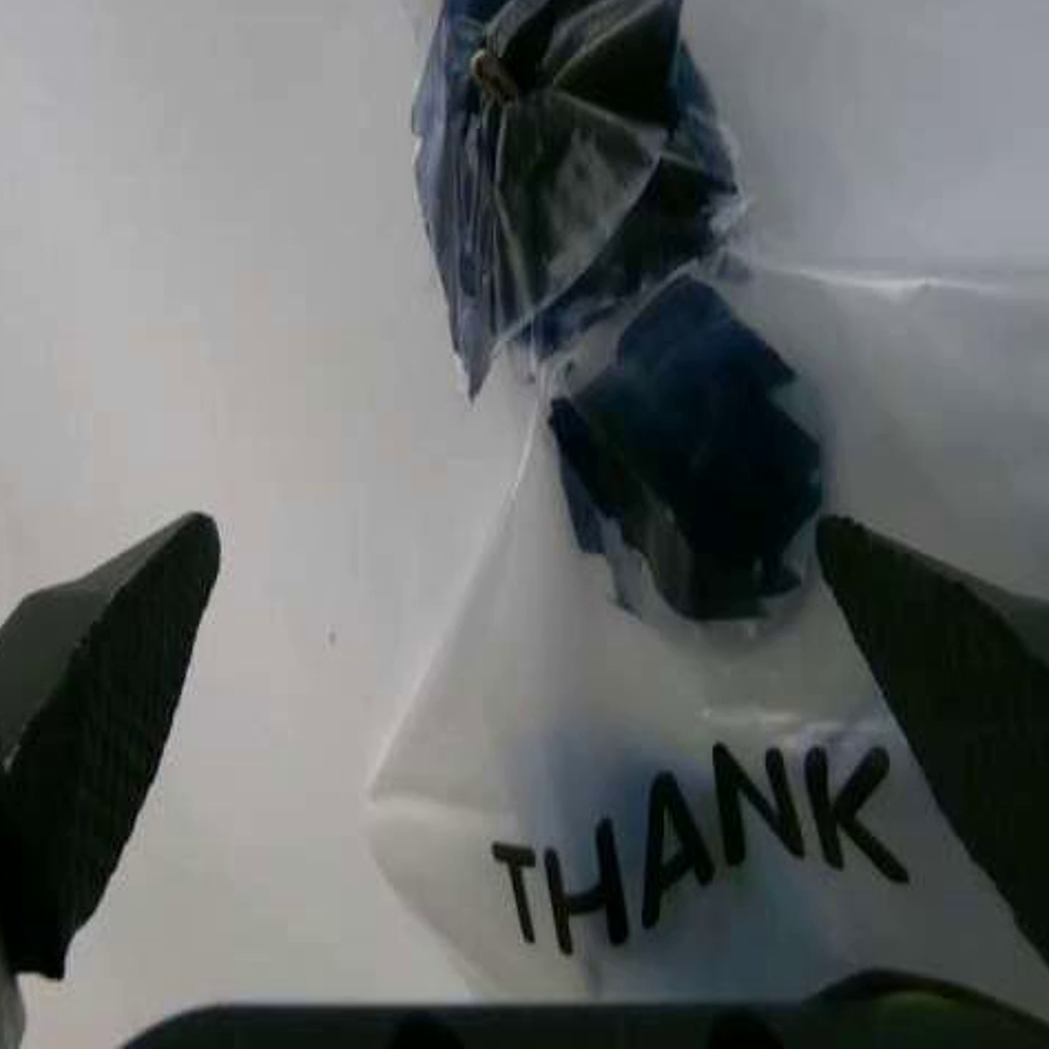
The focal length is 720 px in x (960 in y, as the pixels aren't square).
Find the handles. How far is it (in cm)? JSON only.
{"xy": [591, 142], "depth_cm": 11.4}
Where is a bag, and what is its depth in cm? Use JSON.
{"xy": [713, 740], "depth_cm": 14.6}
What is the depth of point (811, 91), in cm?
11.5
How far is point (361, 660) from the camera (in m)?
0.219
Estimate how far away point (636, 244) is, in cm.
11.8
